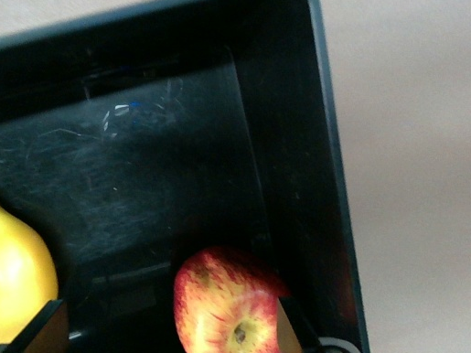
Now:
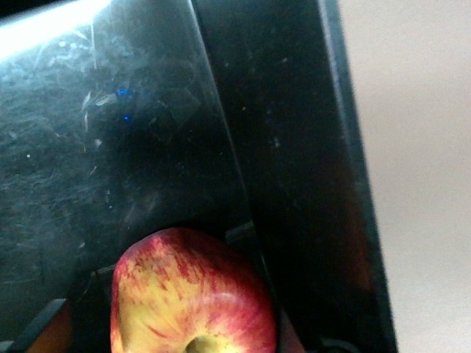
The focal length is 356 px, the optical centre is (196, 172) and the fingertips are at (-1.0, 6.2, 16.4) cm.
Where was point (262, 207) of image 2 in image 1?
[279, 227]
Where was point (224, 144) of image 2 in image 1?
[251, 172]
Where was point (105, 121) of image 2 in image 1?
[172, 167]
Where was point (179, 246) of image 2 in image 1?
[225, 259]
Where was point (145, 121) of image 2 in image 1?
[199, 166]
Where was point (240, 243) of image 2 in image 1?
[259, 252]
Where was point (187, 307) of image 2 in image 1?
[237, 301]
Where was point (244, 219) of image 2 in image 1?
[263, 231]
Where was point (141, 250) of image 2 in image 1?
[196, 263]
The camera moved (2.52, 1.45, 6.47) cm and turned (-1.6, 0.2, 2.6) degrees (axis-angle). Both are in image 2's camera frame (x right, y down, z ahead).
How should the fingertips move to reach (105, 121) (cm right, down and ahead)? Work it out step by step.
Match in image 1: (172, 167)
Lens distortion: small
Without the rotation = (172, 167) rotated by (1.6, -0.2, -2.6) degrees = (170, 158)
Disparity in x = 170 − 105 = 65 px
Pixels from centre = 170 − 196 = -26 px
Depth = (focal length × move right − pixels from centre × move ahead) / disparity = (356 × 2.52 − (-26) × 6.47) / 65 = (897.12 − (-168.22)) / 65 = 1065.34 / 65 = 16.4 cm
Right of the camera = (x − centre x) × depth / focal length = (105 − 196) × 16.4 / 356 = -4.2 cm
Down from the camera = (y − centre y) × depth / focal length = (121 − 172) × 16.4 / 356 = -2.3 cm
Offset = (right, down, depth) − fingertips = (-4.2, -2.3, 16.4) − (-1.0, 6.2, 16.4) = (-3.2, -8.5, 0.0) cm
If I closed now, would that point be between the fingertips? no
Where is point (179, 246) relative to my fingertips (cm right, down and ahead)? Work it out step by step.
Match in image 1: (225, 259)
Lens distortion: small
Without the rotation = (225, 259) rotated by (1.6, -0.2, -2.6) degrees = (227, 247)
Disparity in x = 227 − 179 = 48 px
Pixels from centre = 227 − 196 = 31 px
Depth = (focal length × move right − pixels from centre × move ahead) / disparity = (356 × 2.52 − 31 × 6.47) / 48 = (897.12 − 200.57) / 48 = 696.55 / 48 = 14.5 cm
Right of the camera = (x − centre x) × depth / focal length = (179 − 196) × 14.5 / 356 = -0.7 cm
Down from the camera = (y − centre y) × depth / focal length = (246 − 172) × 14.5 / 356 = 3.0 cm
Offset = (right, down, depth) − fingertips = (-0.7, 3.0, 14.5) − (-1.0, 6.2, 16.4) = (0.3, -3.2, -1.9) cm
If I closed now, would that point be between the fingertips? no
